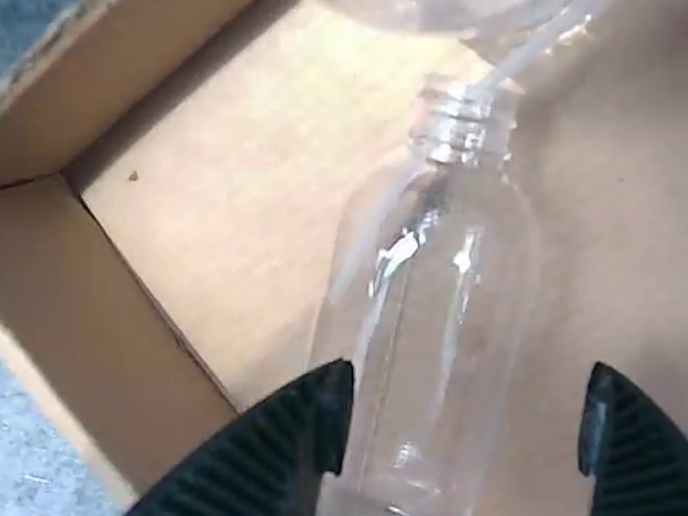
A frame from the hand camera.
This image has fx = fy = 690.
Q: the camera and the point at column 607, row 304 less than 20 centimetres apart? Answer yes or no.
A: yes
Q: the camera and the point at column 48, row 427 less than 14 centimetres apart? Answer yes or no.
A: no
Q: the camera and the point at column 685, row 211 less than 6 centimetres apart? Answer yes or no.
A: no
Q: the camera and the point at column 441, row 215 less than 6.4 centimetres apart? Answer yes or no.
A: no
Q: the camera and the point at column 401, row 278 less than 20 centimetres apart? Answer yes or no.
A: yes
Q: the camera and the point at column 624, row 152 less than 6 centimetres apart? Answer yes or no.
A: no
